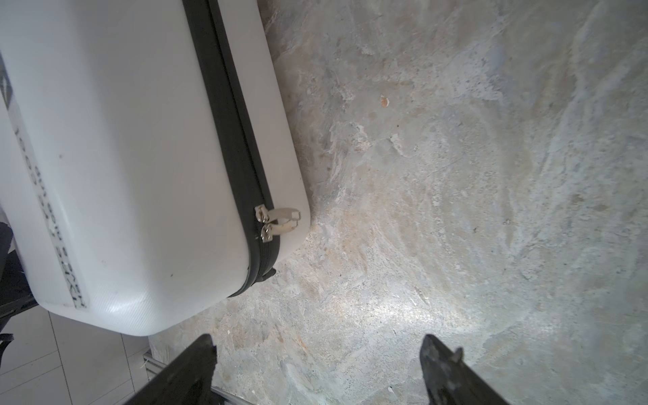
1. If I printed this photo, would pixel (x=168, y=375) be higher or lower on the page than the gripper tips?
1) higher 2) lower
2)
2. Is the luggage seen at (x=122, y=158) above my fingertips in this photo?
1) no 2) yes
2)
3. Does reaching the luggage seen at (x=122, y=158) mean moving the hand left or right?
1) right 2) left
2)
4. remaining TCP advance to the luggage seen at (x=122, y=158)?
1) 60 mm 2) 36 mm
1)
